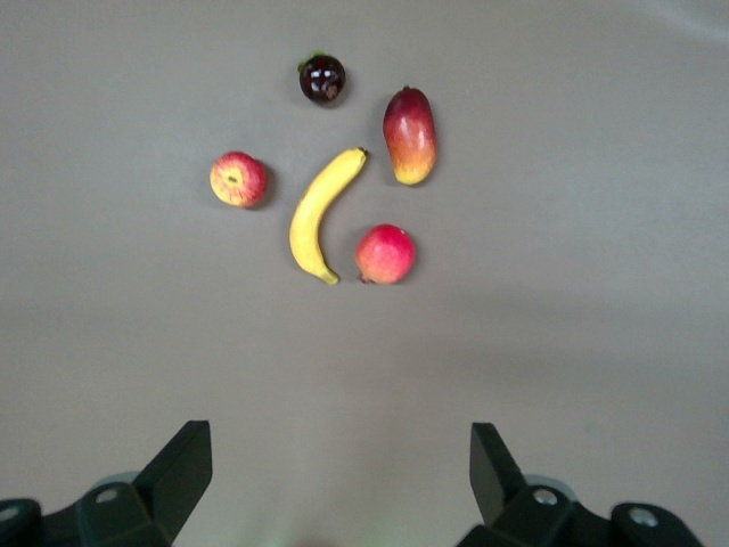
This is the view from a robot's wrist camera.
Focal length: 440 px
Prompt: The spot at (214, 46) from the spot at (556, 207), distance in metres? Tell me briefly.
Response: Measured point to point, the spot at (214, 46) and the spot at (556, 207) are 0.527 m apart.

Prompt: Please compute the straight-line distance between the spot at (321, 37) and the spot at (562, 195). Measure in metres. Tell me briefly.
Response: Measured in 3D, the distance from the spot at (321, 37) to the spot at (562, 195) is 0.398 m.

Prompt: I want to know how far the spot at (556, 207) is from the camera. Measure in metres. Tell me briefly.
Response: The camera sees the spot at (556, 207) at a depth of 0.618 m.

